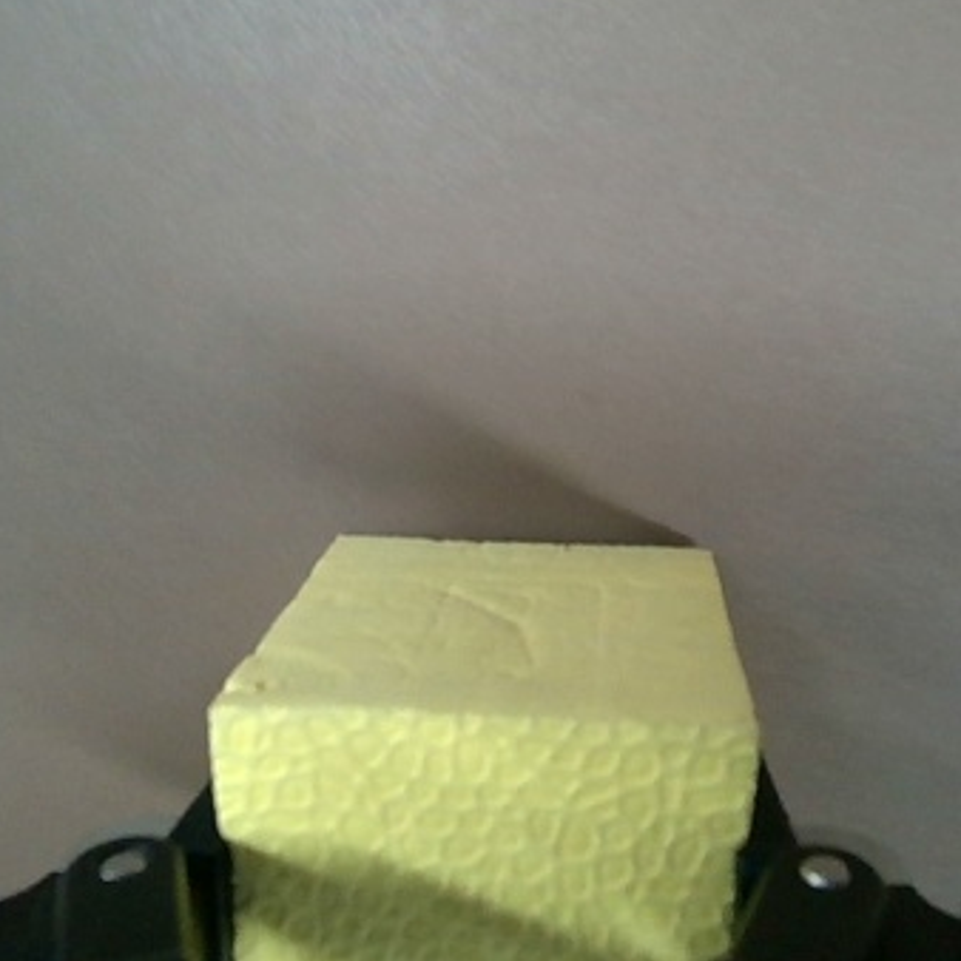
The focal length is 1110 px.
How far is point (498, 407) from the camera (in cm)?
17.8
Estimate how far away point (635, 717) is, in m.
0.117
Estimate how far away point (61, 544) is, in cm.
18.2
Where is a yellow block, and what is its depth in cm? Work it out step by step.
Pixel: (484, 749)
Opposite edges: (217, 796), (752, 796)
Apparent span = 752 - 217 = 535 px
Actual span ≈ 5.7 cm
Distance from the camera = focal length * actual span / apparent span = 1110 * 5.7 / 535 = 11.8 cm
